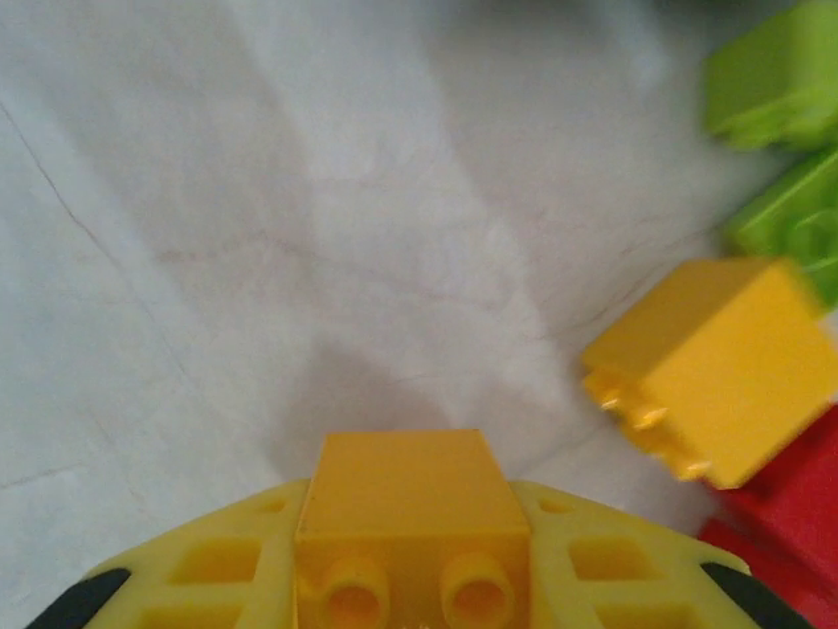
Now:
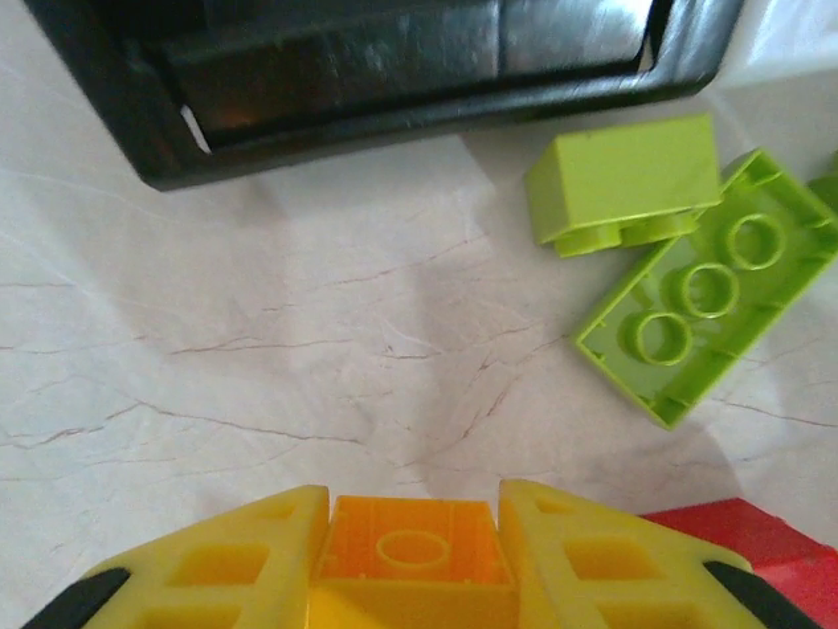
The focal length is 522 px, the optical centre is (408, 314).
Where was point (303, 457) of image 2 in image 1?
[433, 317]
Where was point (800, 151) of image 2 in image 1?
out of view
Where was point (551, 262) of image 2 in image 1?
[712, 154]
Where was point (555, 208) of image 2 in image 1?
[771, 80]
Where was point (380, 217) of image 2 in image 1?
[553, 75]
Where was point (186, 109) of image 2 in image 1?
out of view
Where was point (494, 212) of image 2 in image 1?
[667, 92]
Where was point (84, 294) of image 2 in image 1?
[214, 103]
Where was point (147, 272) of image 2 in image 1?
[291, 89]
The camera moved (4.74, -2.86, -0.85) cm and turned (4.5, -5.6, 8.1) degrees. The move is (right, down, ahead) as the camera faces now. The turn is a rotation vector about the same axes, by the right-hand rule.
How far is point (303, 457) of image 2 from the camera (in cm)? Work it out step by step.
Match in image 1: (433, 317)
Lens distortion: small
With the camera's turn undone = (433, 317) rotated by (-4.5, 5.6, -8.1) degrees = (488, 351)
Disparity in x = 488 − 303 = 185 px
Pixels from centre = 488 − 408 = 80 px
Depth = (focal length × move right − pixels from centre × move ahead) / disparity = (522 × 4.74 − 80 × (-0.85)) / 185 = (2474.28 − (-68)) / 185 = 2542.28 / 185 = 13.7 cm
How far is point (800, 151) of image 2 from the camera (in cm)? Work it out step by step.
Match in image 1: out of view, so can't triangulate
Depth ≈ 13.4 cm
